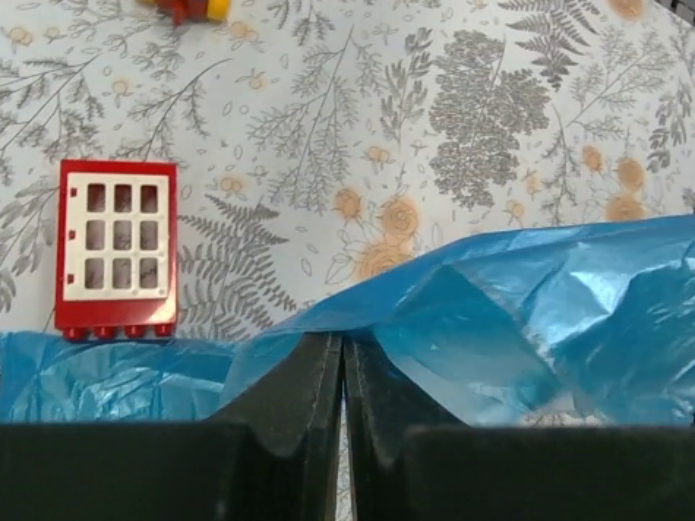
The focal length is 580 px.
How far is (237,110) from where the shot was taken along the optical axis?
39.4cm

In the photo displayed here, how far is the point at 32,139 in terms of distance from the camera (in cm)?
35.1

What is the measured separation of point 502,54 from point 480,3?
4.8 cm

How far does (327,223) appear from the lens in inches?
15.56

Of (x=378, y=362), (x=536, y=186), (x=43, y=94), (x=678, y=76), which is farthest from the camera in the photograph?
(x=678, y=76)

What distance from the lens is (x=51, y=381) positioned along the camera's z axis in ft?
1.043

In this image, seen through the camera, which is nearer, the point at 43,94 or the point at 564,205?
the point at 43,94

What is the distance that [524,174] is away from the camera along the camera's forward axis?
0.453 metres

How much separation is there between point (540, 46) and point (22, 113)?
40.1 cm

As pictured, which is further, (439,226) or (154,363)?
(439,226)

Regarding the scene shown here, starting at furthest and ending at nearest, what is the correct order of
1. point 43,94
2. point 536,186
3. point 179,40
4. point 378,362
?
1. point 536,186
2. point 179,40
3. point 43,94
4. point 378,362

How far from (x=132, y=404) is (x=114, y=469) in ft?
1.056

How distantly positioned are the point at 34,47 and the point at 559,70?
403mm

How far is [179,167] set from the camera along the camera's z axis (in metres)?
0.374

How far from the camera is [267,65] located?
1.337 ft

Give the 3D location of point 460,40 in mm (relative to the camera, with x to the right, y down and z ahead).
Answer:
(91, -179, 463)

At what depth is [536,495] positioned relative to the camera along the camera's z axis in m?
0.032

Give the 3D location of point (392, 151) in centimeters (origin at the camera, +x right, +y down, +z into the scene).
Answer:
(3.3, -8.0, 42.2)

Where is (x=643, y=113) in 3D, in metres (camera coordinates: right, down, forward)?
(0.263, -0.131, 0.506)

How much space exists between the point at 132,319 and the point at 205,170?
114 mm

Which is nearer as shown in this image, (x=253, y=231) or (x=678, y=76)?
(x=253, y=231)

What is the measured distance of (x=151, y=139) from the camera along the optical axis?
0.372 m

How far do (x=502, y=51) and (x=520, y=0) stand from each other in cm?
5.8
